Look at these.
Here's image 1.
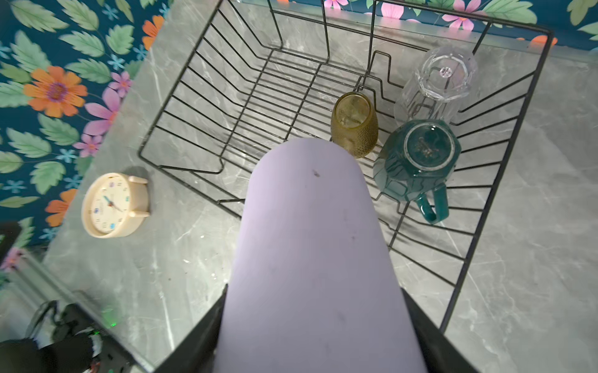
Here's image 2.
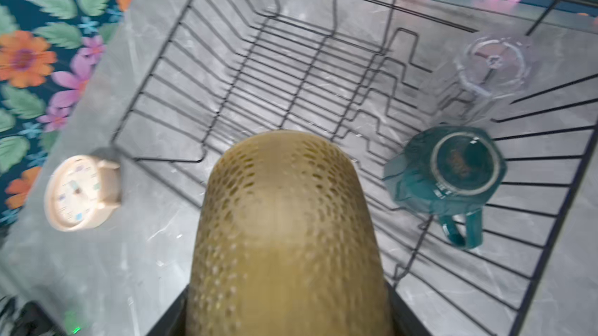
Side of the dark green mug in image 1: right.
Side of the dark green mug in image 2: right.
